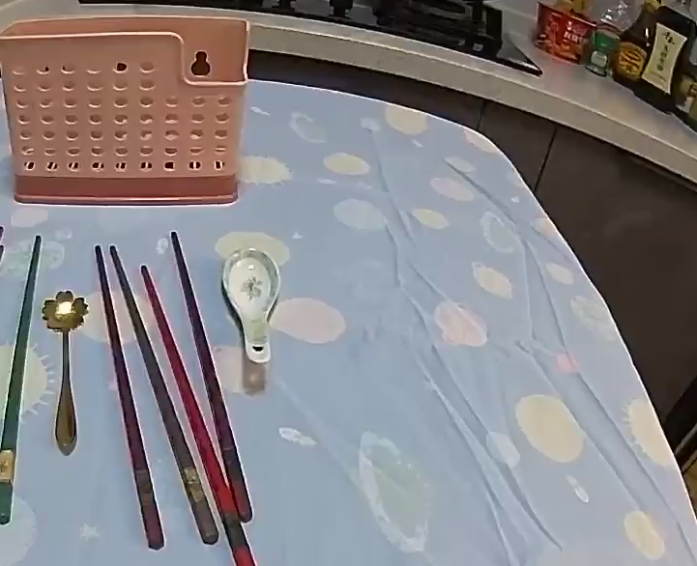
[request] How far from the camera would you say the spot at (300, 339) is?
[reply] around 36.7 centimetres
[request] How far is the spot at (475, 14) from me, looking through this camera?
[reply] around 105.9 centimetres
[request] The spot at (603, 565) is how far from the camera?
[reply] around 28.8 centimetres
[request] checking depth order, the spot at (212, 341) or the spot at (663, 336) nearer the camera?
[reply] the spot at (212, 341)
[request] Which is closest to the camera between the spot at (347, 149) and the spot at (628, 551)?
[reply] the spot at (628, 551)
